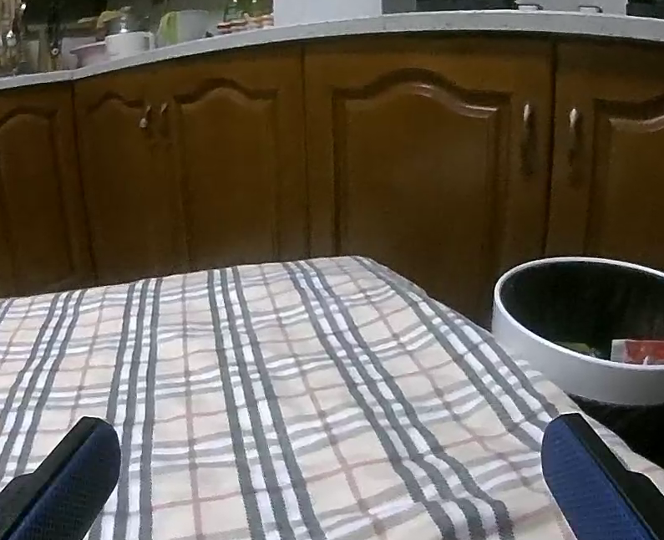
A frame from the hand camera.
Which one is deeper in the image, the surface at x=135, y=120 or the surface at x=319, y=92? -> It would be the surface at x=135, y=120.
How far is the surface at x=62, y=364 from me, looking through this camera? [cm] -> Around 34.9 centimetres.
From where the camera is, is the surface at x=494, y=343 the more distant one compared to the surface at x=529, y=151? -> No.
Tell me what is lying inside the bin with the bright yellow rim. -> The bin's rim is white, not yellow, and a red and white item is visible inside it.
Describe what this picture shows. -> A surface covered with a plaid cloth stands in front of wooden kitchen cabinets, with a round bin on the right and two gripper fingers at the lower edges.
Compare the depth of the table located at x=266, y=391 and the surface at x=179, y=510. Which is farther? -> The table located at x=266, y=391, by depth.
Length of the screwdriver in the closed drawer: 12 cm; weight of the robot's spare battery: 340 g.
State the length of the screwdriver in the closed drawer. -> 12 cm
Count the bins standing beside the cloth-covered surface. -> There is one bin.
